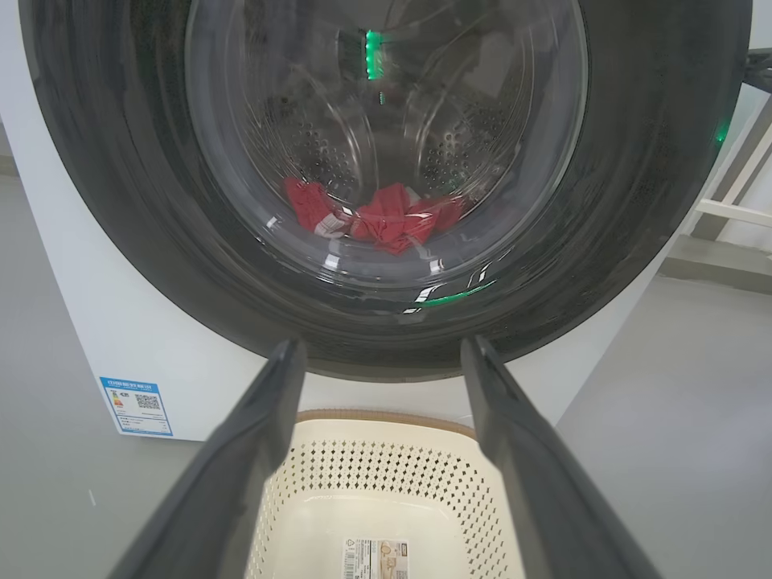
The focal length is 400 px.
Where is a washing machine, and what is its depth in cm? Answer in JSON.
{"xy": [284, 198], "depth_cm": 39.8}
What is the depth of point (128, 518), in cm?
45.4
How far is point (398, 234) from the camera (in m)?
0.43
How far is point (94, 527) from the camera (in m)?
0.44
